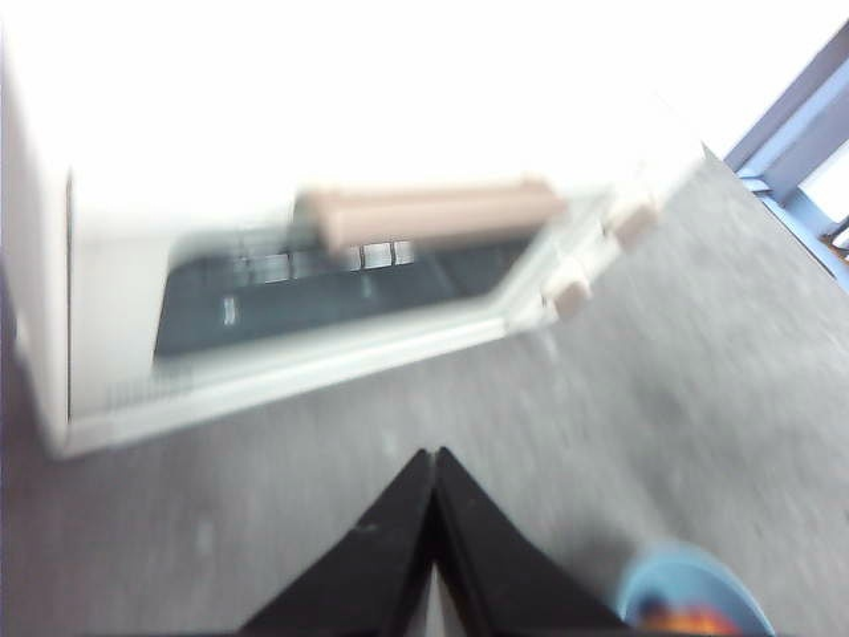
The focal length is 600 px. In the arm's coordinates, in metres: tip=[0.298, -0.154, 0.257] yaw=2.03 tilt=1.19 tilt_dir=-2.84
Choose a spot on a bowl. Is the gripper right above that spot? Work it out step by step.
Bowl: pixel (690, 595)
Spot straight below the gripper: below the image
Offset right in the image ≈ 0.260 m
Offset up in the image ≈ 0.089 m
Image right, in the arm's axes = (cos(yaw), sin(yaw)) = (cos(2.03), sin(2.03)) = (-0.443, 0.896)
Image up, in the arm's axes = (-sin(yaw), cos(yaw)) = (-0.896, -0.443)
Move = offset right · image right + offset up · image up = 0.260 · (-0.443, 0.896) + 0.089 · (-0.896, -0.443) = (-0.195, 0.194) m
New position = tip + move = (0.298, -0.154) + (-0.195, 0.194) = (0.103, 0.040) m
Distance to move = √((-0.195)² + 0.194²) = 0.275 m
Lined up (within 0.02 m)? 0.275 ≥ 0.02, so no
